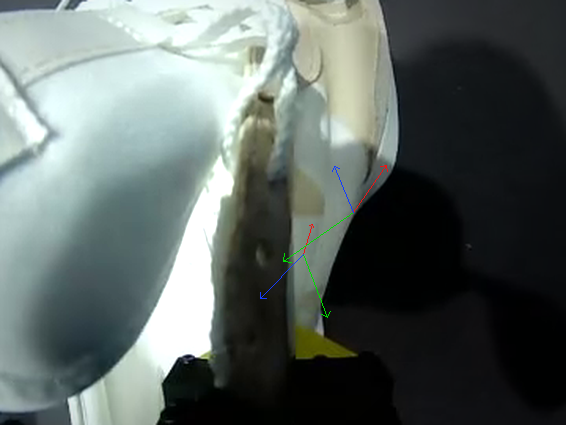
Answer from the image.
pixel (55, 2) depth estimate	20.8 cm
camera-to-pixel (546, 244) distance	13.0 cm
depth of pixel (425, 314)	14.8 cm
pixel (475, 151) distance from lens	13.9 cm
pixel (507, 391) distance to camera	13.6 cm
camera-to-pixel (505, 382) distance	13.6 cm
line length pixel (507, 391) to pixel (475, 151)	13.4 cm
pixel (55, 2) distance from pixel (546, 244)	41.0 cm
